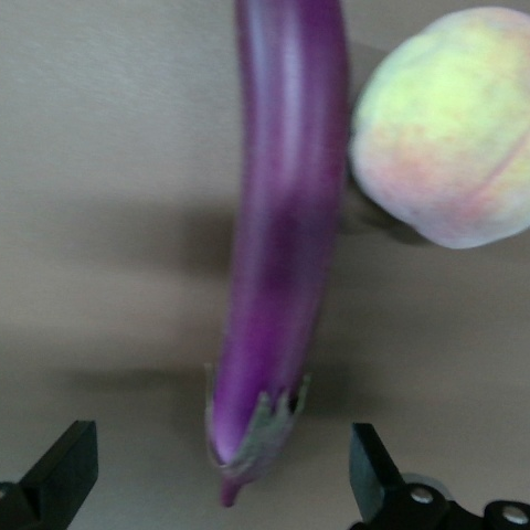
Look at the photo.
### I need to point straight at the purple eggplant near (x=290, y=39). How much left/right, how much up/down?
Right by 23 millimetres, up by 141 millimetres.

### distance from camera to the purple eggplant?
Around 143 millimetres.

